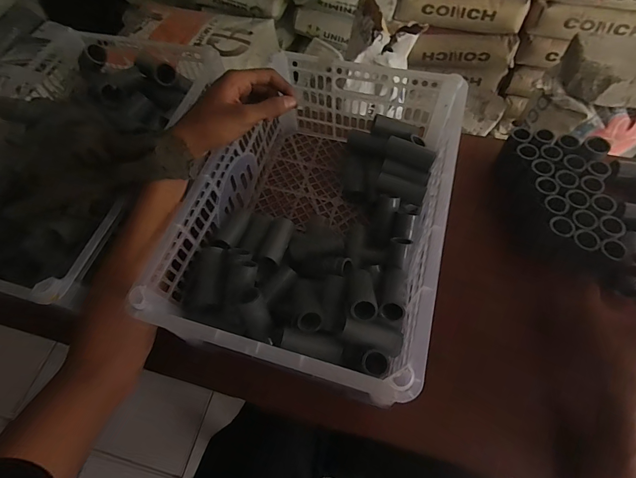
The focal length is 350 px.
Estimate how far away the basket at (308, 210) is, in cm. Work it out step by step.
Opposite edges: (317, 60), (272, 363)
Actual size ≈ 39.6 cm
Size in the image = √((317 − 272)² + (363 − 60)²) = 306 px
Distance = focal length × actual size ÷ size in the image = 350 × 39.6 ÷ 306 = 45.3 cm
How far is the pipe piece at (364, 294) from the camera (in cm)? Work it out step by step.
Opposite edges: (358, 268), (365, 320)
Actual size ≈ 6.0 cm
Size in the image = √((365 − 358)² + (320 − 268)²) = 52 px
Distance = focal length × actual size ÷ size in the image = 350 × 6.0 ÷ 52 = 40.4 cm
